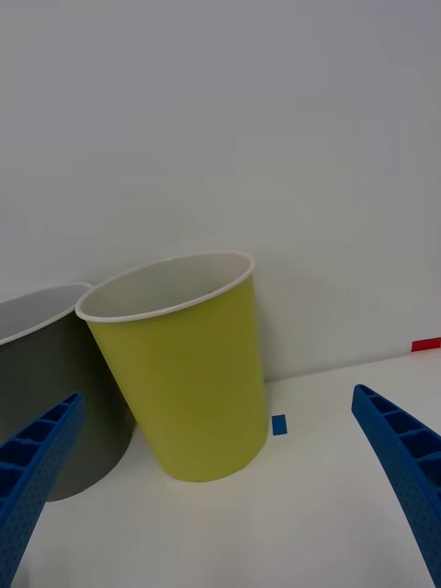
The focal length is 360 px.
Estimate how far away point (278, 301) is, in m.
0.528
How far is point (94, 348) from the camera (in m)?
0.448
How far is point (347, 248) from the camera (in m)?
0.497
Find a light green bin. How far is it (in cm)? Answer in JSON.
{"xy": [184, 386], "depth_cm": 36.6}
